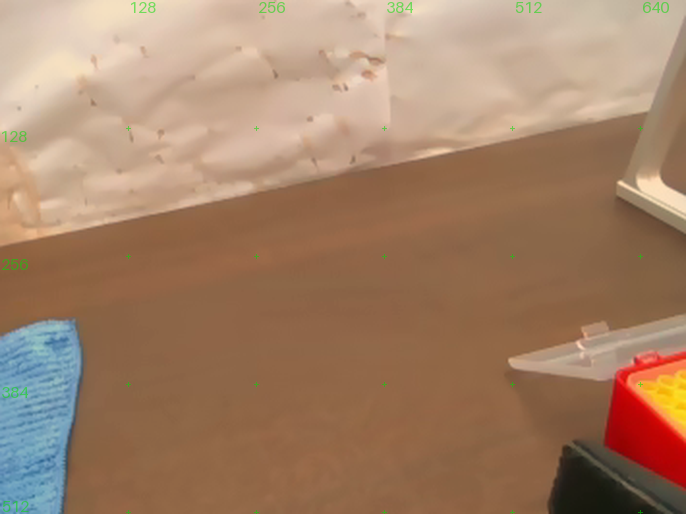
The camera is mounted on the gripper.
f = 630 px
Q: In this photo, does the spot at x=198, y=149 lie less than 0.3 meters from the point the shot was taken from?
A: No.
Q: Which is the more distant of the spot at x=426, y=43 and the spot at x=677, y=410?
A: The spot at x=426, y=43 lies farther out.
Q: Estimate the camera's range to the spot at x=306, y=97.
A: 0.604 meters, roughly.
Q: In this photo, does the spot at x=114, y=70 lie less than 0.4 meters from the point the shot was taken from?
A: No.
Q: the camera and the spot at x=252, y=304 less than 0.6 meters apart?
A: Yes.
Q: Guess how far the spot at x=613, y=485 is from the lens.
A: The spot at x=613, y=485 sits about 0.084 meters away.
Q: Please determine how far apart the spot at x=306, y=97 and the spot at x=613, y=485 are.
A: It's about 0.556 meters.
